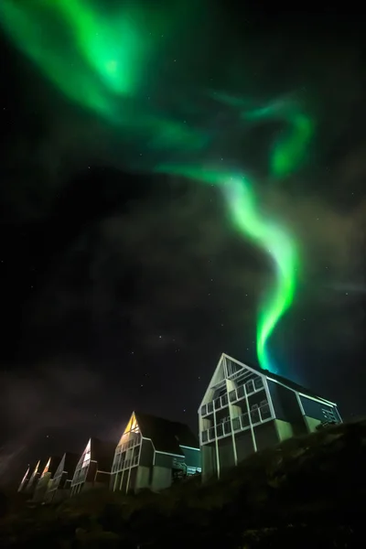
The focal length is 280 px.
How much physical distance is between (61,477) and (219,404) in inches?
1623

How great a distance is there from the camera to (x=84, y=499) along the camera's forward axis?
1233 inches

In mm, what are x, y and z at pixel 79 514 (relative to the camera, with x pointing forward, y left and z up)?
(22141, 8294, -19182)

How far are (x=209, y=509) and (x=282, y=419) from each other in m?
10.5

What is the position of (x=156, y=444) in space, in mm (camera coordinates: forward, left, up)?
(34375, 3347, -21045)

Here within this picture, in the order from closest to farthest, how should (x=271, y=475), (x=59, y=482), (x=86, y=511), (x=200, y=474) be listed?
(x=271, y=475) → (x=86, y=511) → (x=200, y=474) → (x=59, y=482)

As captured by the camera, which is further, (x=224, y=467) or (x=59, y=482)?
(x=59, y=482)

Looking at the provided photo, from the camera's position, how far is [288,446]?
52.7 ft

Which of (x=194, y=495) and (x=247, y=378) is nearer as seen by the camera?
(x=194, y=495)

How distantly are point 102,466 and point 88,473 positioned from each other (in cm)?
211

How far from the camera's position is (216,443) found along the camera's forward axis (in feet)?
83.3

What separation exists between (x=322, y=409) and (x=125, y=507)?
18.5m

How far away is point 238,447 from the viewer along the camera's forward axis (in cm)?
2392

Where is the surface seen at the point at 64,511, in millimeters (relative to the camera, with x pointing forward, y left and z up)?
(26406, 11286, -22616)

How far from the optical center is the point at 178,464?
33719mm

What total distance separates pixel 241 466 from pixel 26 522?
73.6 ft

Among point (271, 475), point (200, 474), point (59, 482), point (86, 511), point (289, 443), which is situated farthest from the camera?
point (59, 482)

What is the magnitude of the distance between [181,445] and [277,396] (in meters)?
19.3

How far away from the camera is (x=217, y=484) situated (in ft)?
55.8

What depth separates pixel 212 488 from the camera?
16984 millimetres

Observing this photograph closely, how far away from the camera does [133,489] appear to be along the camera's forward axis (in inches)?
1184

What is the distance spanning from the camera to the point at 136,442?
35750mm
